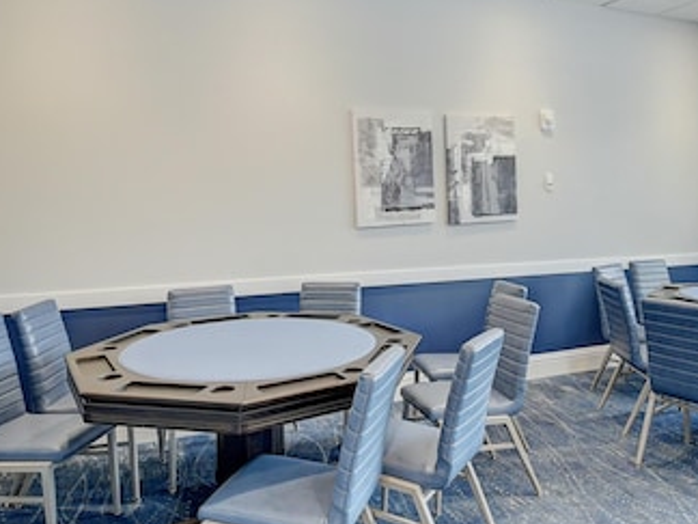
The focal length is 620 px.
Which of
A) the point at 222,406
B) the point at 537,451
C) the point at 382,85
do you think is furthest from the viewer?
the point at 382,85

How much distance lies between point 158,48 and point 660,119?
4345 mm

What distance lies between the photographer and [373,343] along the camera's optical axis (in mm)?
2777

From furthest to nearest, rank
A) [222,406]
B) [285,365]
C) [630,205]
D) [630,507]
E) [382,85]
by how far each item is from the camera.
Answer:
[630,205] > [382,85] > [630,507] > [285,365] > [222,406]

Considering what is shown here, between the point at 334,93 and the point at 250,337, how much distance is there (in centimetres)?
204

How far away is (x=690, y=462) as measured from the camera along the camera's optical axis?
341cm

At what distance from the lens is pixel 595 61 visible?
5.09m

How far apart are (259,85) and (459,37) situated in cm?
164

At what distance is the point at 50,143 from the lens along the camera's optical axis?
12.1 ft

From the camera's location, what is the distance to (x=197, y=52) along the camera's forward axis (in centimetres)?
393

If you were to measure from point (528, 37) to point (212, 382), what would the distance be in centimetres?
394

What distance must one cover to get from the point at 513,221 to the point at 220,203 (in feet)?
7.63

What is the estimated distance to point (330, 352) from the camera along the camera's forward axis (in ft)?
8.73

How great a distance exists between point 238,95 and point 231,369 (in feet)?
7.27

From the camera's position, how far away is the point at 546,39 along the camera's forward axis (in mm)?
4901

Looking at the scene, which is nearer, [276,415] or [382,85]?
[276,415]

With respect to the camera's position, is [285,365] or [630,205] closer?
[285,365]

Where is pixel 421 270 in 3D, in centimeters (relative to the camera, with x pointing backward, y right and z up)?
(-460, 55, -6)

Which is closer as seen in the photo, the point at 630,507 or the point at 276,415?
the point at 276,415

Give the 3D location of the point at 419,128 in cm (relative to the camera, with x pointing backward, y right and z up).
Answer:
(-450, 53, 100)

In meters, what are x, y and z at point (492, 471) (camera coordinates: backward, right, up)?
(-3.43, 0.80, -1.14)

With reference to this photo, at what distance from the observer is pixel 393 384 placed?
2066mm

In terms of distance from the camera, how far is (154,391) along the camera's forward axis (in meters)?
2.25
